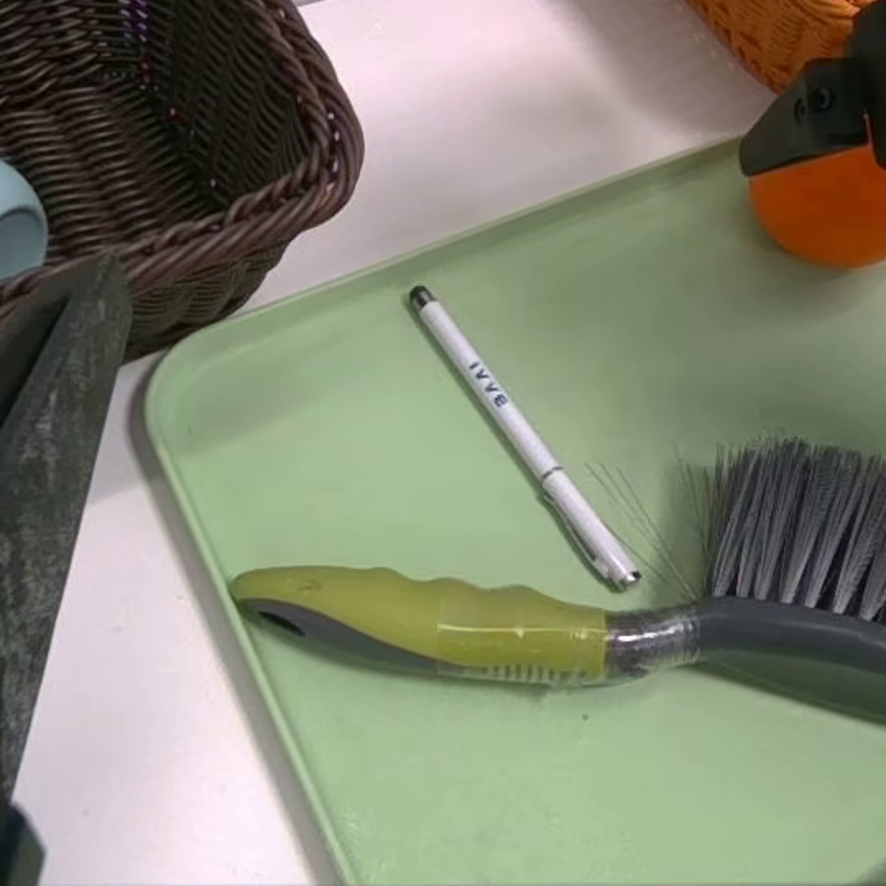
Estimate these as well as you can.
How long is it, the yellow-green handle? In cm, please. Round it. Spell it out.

Eleven centimetres.

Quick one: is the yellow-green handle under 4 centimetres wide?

Yes.

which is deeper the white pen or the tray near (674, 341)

The tray.

